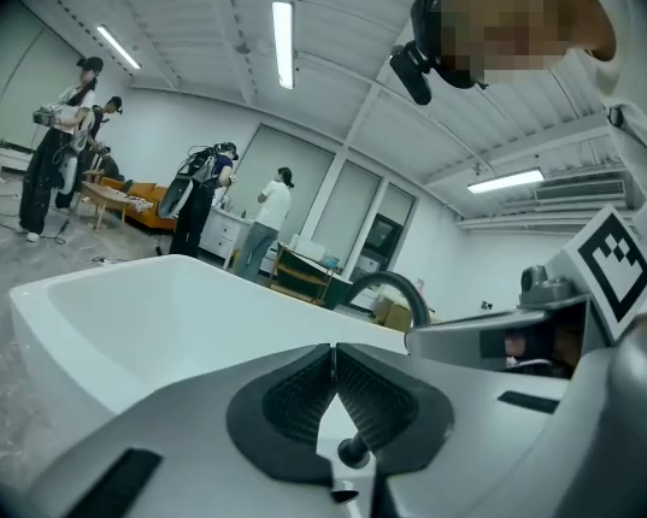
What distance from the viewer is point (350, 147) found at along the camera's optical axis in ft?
9.772

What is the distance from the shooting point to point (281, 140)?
2.885m

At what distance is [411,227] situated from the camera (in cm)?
328.7

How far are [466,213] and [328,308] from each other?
11.327 ft

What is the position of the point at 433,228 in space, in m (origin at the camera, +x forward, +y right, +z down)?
(3.356, 2.251, -0.635)

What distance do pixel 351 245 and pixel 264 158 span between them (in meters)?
2.206

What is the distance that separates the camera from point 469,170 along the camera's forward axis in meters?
1.957

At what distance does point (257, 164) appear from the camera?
2.875 m

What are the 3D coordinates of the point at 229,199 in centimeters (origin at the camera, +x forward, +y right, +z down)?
(268.4, -151.7, -95.7)

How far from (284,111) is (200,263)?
3.105 meters

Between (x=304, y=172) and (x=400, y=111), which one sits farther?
(x=304, y=172)

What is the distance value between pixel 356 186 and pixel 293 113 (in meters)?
1.690

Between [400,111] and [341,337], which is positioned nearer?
[341,337]

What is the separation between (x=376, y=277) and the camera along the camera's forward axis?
1.020 ft

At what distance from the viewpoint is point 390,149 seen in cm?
268.4

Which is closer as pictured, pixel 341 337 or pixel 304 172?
pixel 341 337

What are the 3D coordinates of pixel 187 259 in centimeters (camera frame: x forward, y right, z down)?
(70.4, -60.2, 0.3)

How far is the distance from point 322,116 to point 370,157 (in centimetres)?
108.5

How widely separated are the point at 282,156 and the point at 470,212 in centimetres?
393.3

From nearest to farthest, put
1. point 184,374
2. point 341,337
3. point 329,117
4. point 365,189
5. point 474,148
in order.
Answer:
1. point 184,374
2. point 341,337
3. point 474,148
4. point 329,117
5. point 365,189

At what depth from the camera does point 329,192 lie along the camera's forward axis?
304.2 centimetres

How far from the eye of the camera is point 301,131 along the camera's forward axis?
2.864 metres

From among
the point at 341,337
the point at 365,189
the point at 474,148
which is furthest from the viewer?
the point at 365,189
